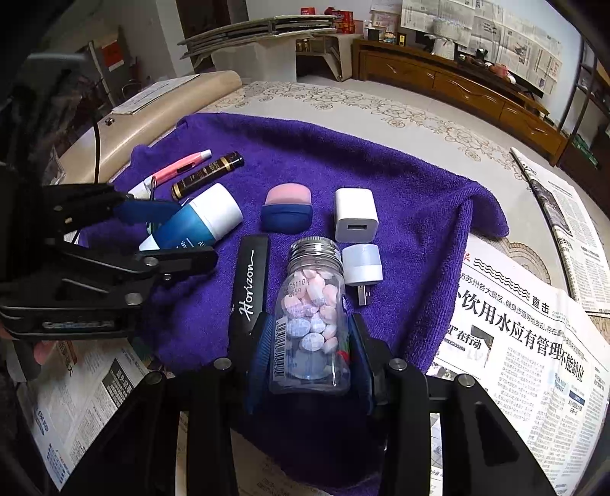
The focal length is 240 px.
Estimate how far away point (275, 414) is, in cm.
10.7
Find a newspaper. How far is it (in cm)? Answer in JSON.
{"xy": [498, 329], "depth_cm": 12.3}
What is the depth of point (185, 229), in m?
0.138
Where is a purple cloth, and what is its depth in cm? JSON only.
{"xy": [429, 207], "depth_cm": 15.2}
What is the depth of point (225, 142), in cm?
23.9
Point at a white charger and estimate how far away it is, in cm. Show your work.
Location: (357, 223)
Endpoints: (335, 215), (377, 215)
Span in pixels = 377 - 335 = 42 px
Actual span ~ 2.6 cm
Distance = focal length * actual span / span in pixels = 240 * 2.6 / 42 = 14.9 cm
